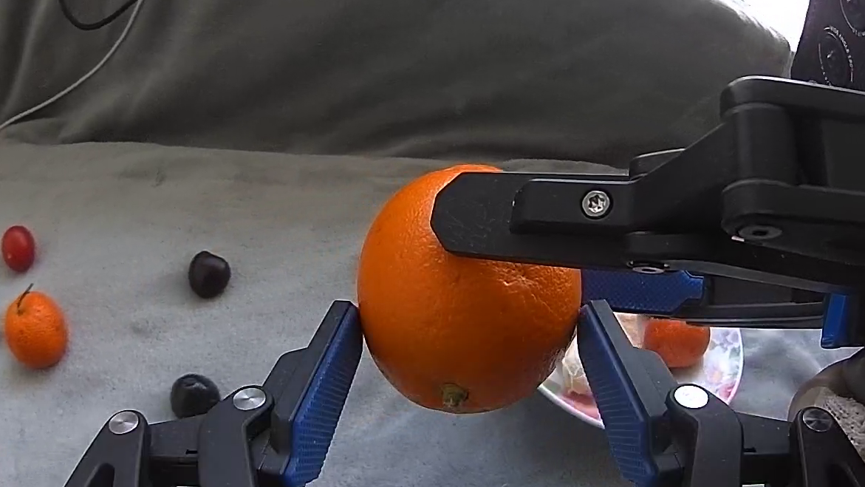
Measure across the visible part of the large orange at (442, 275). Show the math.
Actual size ≈ 5.9 cm
Opposite edges: (385, 204), (534, 389)
Apparent size = √((534 - 385)² + (389 - 204)²) = 238 px
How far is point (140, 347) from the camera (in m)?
0.169
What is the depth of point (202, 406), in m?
0.153
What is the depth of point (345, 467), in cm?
16.5
